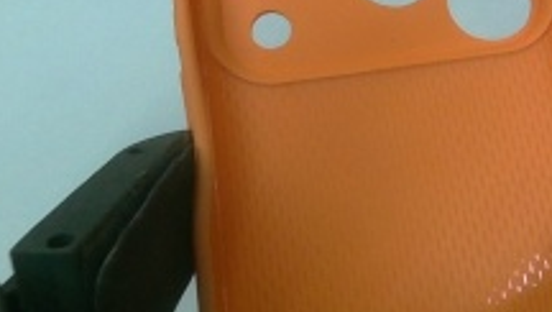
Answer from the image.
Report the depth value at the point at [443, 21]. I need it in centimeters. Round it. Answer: 9
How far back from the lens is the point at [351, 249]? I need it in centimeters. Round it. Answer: 8
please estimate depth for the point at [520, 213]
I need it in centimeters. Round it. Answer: 8
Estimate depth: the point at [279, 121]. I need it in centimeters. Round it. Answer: 9
